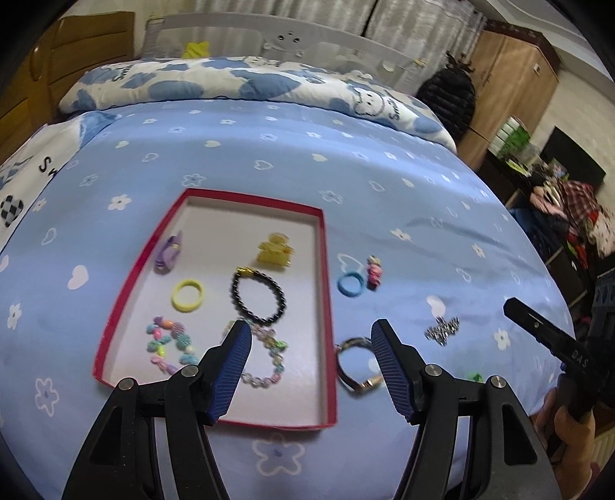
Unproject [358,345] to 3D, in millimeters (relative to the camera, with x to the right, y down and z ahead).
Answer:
(50, 88, 240)

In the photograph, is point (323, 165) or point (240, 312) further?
point (323, 165)

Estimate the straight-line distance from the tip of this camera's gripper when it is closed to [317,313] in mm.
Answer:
126

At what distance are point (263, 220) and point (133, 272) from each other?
0.194 m

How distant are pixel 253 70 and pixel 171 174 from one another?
0.722m

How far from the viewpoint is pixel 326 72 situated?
94.6 centimetres

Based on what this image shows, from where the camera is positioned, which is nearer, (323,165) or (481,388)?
(481,388)

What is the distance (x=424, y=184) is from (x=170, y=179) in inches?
24.90

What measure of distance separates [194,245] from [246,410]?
203 millimetres

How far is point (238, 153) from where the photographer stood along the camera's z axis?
0.438 m

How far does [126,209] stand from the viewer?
0.277 meters

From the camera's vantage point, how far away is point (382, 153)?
2.128ft

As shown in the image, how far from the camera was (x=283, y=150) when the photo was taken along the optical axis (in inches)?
19.26

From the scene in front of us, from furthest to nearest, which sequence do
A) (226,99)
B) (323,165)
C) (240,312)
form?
1. (226,99)
2. (323,165)
3. (240,312)

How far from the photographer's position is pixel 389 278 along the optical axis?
32.3 cm

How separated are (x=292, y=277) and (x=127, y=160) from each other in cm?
43.2

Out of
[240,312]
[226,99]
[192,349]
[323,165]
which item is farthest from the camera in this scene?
[226,99]

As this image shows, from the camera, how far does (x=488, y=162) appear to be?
1.527m

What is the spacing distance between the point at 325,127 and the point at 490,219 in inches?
24.71

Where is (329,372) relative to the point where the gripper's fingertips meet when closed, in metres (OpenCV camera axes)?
(0.017, 0.064, 0.068)

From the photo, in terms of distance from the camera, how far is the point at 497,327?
30.6 cm

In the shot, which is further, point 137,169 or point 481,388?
point 137,169

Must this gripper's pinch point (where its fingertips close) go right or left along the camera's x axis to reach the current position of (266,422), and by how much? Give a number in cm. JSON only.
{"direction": "left", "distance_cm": 3.8}

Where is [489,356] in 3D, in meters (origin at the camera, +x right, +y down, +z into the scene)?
(0.270, 0.141, 0.263)

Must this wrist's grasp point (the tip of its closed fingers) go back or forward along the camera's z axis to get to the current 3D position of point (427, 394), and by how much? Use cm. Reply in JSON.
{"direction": "back", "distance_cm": 6.7}

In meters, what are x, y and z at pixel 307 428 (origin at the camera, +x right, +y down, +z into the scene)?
(-0.003, 0.126, 0.150)

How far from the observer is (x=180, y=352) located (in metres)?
0.185
